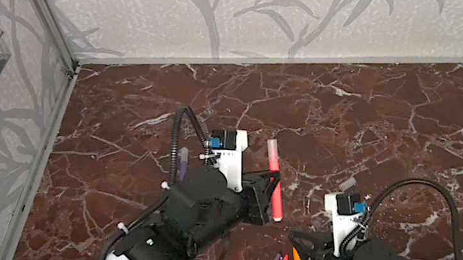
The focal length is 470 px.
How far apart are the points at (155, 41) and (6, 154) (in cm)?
43.9
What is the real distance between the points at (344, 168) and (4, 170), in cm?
72.9
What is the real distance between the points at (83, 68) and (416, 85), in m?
0.86
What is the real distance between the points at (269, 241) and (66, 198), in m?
0.44
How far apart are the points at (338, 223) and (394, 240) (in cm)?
28.2
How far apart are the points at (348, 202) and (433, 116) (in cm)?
53.1
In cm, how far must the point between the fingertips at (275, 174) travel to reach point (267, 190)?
3.7
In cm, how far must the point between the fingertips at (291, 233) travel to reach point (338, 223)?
10.9
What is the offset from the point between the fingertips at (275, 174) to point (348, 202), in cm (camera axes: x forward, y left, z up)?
-8.2, -10.7, -2.9
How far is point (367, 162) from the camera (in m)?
1.04
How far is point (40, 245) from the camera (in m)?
0.92
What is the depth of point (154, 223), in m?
0.62
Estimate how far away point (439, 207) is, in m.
0.98
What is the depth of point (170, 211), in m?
0.59
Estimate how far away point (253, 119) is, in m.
1.12
